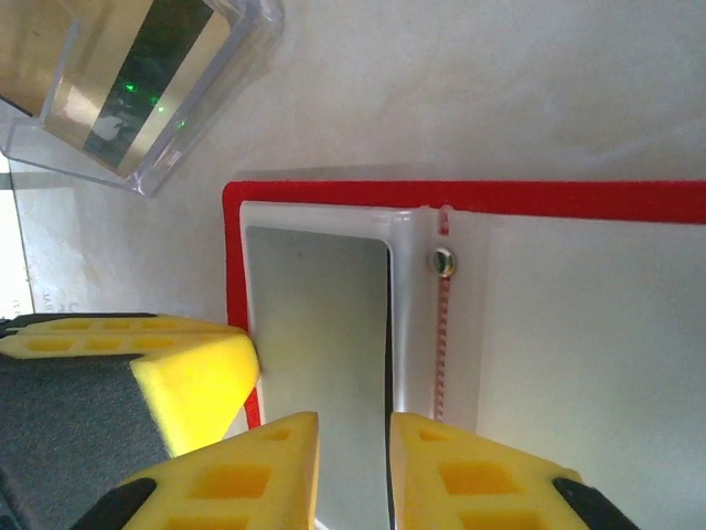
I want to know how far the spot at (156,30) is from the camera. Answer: I'd say 0.117 m.
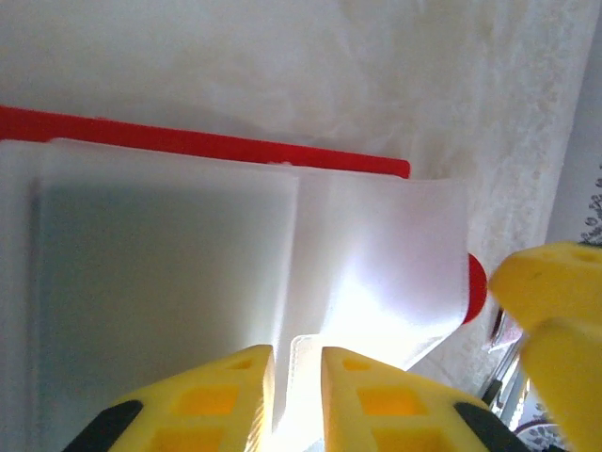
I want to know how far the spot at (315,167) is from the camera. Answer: I'd say 0.115 m.
